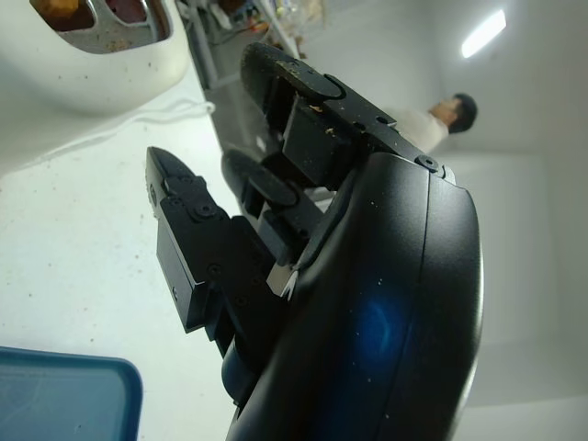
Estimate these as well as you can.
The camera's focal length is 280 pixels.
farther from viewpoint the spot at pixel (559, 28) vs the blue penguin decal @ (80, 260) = Not found
tray position in the image = (64, 399)
the spot at pixel (61, 84) camera distance = 0.08 m
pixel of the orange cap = Not found
distance between the spot at pixel (73, 21) and the spot at pixel (163, 107) = 0.32 m
